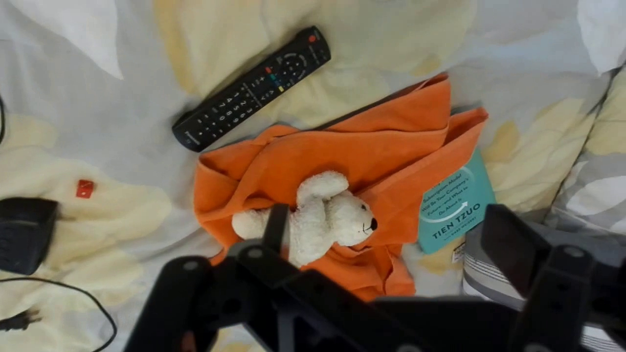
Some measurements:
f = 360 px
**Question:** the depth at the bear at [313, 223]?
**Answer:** 17.9 in.

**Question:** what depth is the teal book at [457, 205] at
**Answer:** 24.8 in from the camera.

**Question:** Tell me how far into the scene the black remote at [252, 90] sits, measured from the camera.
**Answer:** Depth: 17.3 in.

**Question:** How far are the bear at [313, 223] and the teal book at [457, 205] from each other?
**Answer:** Just about 12.1 in.

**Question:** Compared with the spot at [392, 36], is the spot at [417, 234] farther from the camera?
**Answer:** yes

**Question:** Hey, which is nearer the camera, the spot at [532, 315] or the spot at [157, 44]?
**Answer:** That's the spot at [532, 315].

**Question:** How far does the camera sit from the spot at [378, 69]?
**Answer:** The camera is 19.2 in from the spot at [378, 69].

